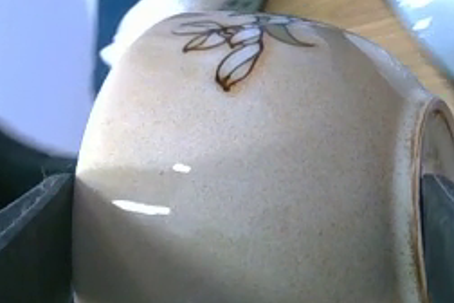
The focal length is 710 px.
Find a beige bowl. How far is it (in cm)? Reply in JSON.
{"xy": [260, 148], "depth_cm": 13.4}
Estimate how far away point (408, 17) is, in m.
0.242
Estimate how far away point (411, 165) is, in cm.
14.0
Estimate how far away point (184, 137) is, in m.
0.137
